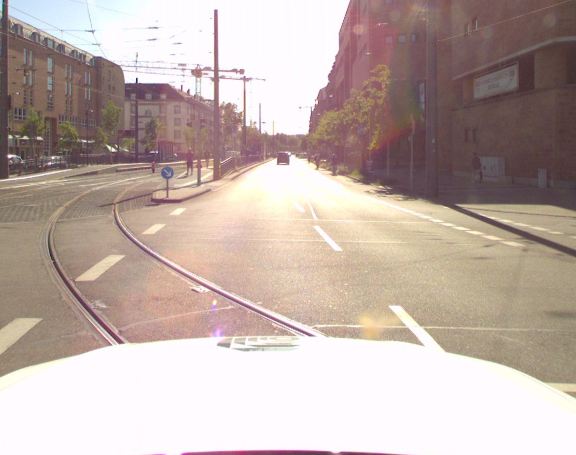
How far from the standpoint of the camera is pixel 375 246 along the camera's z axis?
9040mm

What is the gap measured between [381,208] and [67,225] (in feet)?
30.8

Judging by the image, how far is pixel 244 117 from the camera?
5294cm

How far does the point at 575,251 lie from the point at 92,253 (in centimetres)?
805

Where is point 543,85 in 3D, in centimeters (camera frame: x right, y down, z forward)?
(1190, -665, 2377)

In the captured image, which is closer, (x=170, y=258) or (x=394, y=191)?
(x=170, y=258)

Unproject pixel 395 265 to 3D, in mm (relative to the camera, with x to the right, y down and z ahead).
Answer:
(1498, 495, 7523)

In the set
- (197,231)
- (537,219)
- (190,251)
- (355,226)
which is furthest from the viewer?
(537,219)

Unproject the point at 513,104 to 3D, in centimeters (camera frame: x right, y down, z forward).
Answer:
(1150, -635, 2613)

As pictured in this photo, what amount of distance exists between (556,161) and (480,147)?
25.6 ft

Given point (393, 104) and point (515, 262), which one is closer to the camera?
point (515, 262)

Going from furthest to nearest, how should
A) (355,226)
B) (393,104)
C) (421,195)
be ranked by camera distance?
(393,104) > (421,195) > (355,226)

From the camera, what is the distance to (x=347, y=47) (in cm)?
6876

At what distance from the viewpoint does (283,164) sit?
70267 millimetres

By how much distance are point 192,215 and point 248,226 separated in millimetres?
2730

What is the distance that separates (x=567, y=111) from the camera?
22.3m

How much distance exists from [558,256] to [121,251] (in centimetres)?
700

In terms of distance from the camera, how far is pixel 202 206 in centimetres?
1565

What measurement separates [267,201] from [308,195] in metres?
3.78

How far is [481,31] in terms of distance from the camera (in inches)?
1145

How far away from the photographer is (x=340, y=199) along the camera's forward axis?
63.1 feet

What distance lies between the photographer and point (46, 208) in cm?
1510

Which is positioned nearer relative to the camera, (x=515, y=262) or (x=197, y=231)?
(x=515, y=262)
